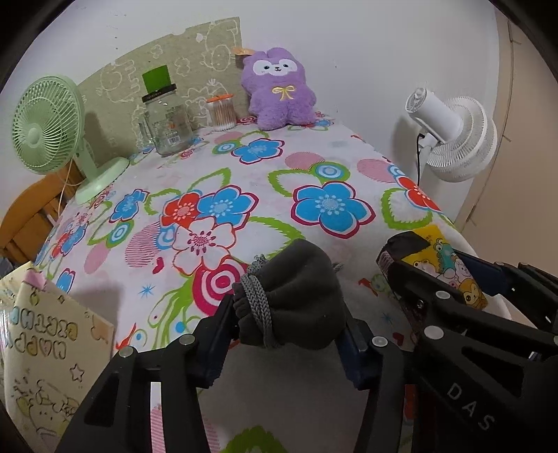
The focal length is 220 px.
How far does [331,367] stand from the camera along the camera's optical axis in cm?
11.2

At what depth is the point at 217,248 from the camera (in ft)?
0.600

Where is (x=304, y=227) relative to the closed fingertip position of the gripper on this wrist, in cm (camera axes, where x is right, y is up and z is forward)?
(2.1, 4.9, 5.9)

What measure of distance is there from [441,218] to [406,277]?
0.138 metres

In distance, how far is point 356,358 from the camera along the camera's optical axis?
0.066m

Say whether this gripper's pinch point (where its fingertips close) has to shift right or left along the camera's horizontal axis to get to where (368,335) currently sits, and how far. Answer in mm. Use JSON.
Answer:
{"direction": "right", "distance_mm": 36}

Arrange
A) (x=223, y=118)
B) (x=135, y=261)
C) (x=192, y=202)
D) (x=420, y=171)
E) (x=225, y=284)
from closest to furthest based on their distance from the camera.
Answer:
(x=225, y=284)
(x=135, y=261)
(x=192, y=202)
(x=223, y=118)
(x=420, y=171)

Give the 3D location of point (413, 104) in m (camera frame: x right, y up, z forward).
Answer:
(0.347, 0.364, 0.392)

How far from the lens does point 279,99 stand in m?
0.335

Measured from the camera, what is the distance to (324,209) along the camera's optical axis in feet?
0.664

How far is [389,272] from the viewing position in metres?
0.115

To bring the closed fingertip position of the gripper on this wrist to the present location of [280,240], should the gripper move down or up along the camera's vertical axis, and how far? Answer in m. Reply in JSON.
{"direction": "up", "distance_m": 0.037}

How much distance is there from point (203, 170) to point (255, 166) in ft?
0.264

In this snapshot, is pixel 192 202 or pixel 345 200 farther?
pixel 192 202

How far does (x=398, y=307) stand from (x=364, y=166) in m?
0.194

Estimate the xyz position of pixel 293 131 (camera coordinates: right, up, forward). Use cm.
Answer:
(2.3, 20.3, 35.3)

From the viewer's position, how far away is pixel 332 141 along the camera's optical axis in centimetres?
31.1

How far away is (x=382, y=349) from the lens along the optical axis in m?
0.065

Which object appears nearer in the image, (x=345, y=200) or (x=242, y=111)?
(x=345, y=200)

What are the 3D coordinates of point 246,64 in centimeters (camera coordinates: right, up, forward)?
(-7.4, 38.0, 33.5)

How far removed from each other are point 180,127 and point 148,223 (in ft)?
0.770

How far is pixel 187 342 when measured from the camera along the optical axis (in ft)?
0.231

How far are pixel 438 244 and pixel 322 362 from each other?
0.341 feet

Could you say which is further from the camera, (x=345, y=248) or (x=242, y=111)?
(x=242, y=111)

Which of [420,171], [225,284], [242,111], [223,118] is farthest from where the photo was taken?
[420,171]

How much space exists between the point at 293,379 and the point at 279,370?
1.1 cm

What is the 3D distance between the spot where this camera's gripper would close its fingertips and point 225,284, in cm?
5.1
